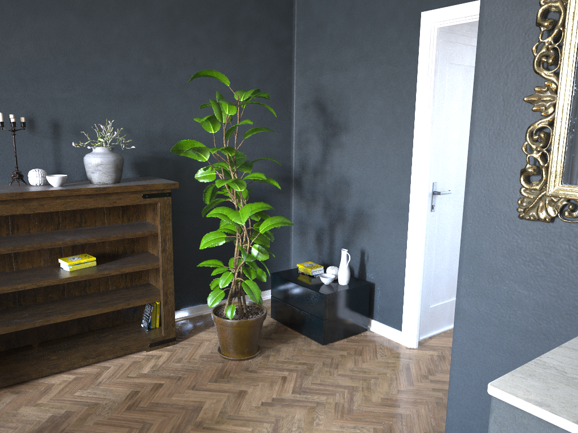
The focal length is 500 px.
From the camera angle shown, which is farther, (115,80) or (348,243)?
(348,243)

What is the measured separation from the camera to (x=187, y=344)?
3586 millimetres

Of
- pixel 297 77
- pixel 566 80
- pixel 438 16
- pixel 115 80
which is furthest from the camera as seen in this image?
pixel 297 77

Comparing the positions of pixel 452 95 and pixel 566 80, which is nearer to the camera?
pixel 566 80

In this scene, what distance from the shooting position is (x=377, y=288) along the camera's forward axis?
3.83m

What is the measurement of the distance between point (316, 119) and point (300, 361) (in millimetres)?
1982

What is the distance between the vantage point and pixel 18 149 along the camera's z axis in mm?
3156

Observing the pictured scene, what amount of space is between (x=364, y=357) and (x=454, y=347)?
5.05ft

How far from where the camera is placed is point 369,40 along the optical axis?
3.62 m

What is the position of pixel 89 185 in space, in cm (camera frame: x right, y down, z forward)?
(-125, -25, 312)

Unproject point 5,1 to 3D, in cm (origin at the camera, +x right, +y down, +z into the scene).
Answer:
(-169, -133, 299)

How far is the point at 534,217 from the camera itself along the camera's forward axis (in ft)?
5.30

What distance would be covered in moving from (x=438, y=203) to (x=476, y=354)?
189cm

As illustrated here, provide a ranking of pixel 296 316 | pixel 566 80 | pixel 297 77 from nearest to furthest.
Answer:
pixel 566 80 → pixel 296 316 → pixel 297 77

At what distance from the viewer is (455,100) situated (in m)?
3.53

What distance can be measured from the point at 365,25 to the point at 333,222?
5.03ft

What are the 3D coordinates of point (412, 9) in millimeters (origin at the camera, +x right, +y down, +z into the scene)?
(814, -1417, 3302)

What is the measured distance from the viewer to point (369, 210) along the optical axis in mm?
3805

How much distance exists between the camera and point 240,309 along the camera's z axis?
133 inches

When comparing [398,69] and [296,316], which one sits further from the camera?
[296,316]

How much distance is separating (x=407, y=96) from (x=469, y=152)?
1717 mm

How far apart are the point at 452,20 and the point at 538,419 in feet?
8.60

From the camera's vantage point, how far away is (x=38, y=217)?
10.7 ft
